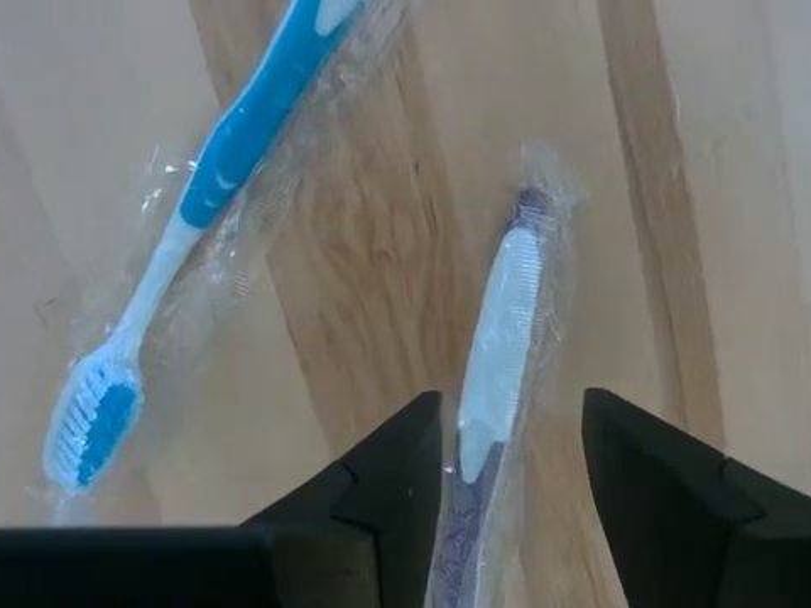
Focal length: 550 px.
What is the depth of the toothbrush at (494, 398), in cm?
13.5
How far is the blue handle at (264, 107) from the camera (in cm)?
11.0
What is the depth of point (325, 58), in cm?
11.9
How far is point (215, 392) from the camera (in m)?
0.13
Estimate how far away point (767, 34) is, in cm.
13.2
